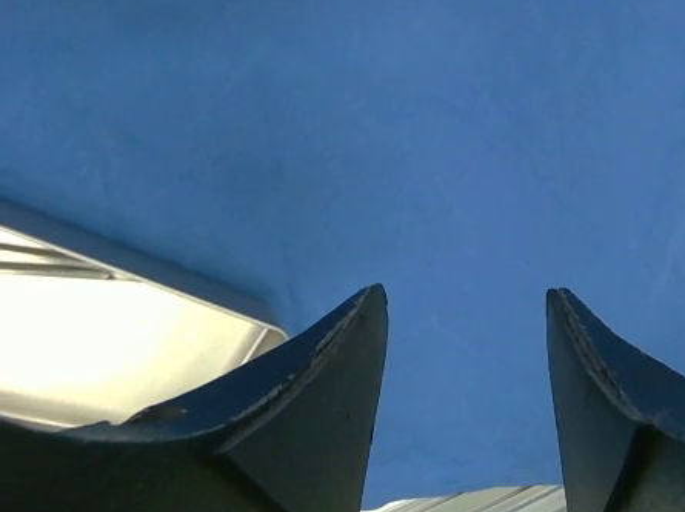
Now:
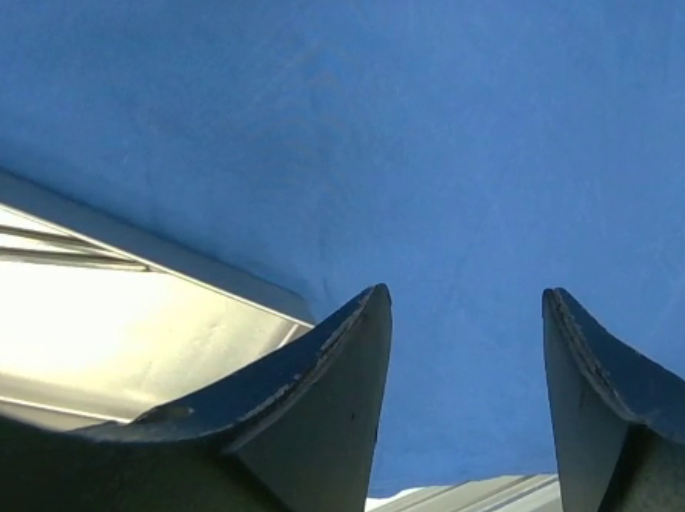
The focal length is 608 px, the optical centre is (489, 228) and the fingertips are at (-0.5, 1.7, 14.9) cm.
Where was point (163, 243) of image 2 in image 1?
[125, 251]
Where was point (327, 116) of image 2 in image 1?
[279, 124]
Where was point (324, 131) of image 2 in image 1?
[278, 139]
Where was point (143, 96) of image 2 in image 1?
[99, 110]
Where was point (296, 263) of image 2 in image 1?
[259, 269]
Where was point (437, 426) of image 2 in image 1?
[424, 435]
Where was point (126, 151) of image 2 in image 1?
[84, 163]
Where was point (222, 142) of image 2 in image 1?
[178, 152]
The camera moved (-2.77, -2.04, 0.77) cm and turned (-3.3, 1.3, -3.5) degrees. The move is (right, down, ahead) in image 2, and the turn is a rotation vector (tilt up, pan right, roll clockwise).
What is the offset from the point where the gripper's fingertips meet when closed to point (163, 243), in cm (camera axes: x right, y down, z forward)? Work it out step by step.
Same point in image 1: (125, 251)
Lens distortion: small
Corrected for the turn = (125, 251) rotated by (3.3, -1.3, 3.5) degrees = (106, 193)
Disparity in x = 106 − 163 = -57 px
Pixels from centre = 106 − 489 = -383 px
Depth = (focal length × move right − pixels from centre × move ahead) ÷ disparity = (608 × (-2.77) − (-383) × 0.77) ÷ (-57) = (-1684.16 − (-294.91)) ÷ (-57) = -1389.25 ÷ (-57) = 24.4 cm
Right of the camera = (x − centre x) × depth ÷ focal length = (163 − 489) × 24.4 ÷ 608 = -13.1 cm
Down from the camera = (y − centre y) × depth ÷ focal length = (243 − 228) × 24.4 ÷ 608 = 0.6 cm
Offset = (right, down, depth) − fingertips = (-13.1, 0.6, 24.4) − (-0.5, 1.7, 14.9) = (-12.6, -1.1, 9.5) cm
Between the fingers? no
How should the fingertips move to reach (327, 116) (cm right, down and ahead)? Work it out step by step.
Same point in image 1: (279, 124)
Lens distortion: small
Corrected for the turn = (279, 124) rotated by (3.3, -1.3, 3.5) degrees = (269, 73)
Disparity in x = 269 − 327 = -58 px
Pixels from centre = 269 − 489 = -220 px
Depth = (focal length × move right − pixels from centre × move ahead) ÷ disparity = (608 × (-2.77) − (-220) × 0.77) ÷ (-58) = (-1684.16 − (-169.4)) ÷ (-58) = -1514.76 ÷ (-58) = 26.1 cm
Right of the camera = (x − centre x) × depth ÷ focal length = (327 − 489) × 26.1 ÷ 608 = -7.0 cm
Down from the camera = (y − centre y) × depth ÷ focal length = (116 − 228) × 26.1 ÷ 608 = -4.8 cm
Offset = (right, down, depth) − fingertips = (-7.0, -4.8, 26.1) − (-0.5, 1.7, 14.9) = (-6.5, -6.5, 11.2) cm
Between the fingers? no
